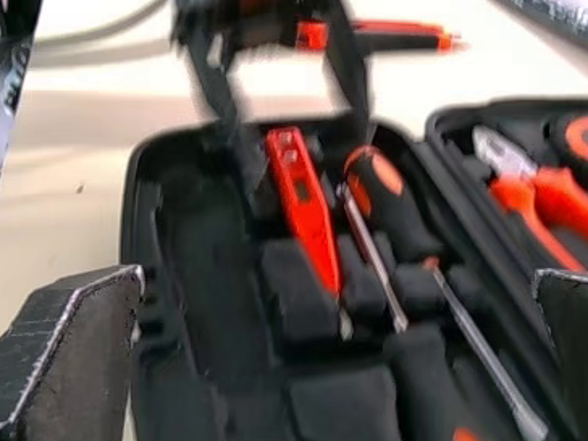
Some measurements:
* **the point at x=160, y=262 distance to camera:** 25.1 centimeters
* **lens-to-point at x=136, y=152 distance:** 30.8 centimeters
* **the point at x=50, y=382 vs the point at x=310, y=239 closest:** The point at x=50, y=382
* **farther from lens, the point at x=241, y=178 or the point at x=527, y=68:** The point at x=527, y=68
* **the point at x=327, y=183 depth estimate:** 32.0 centimeters
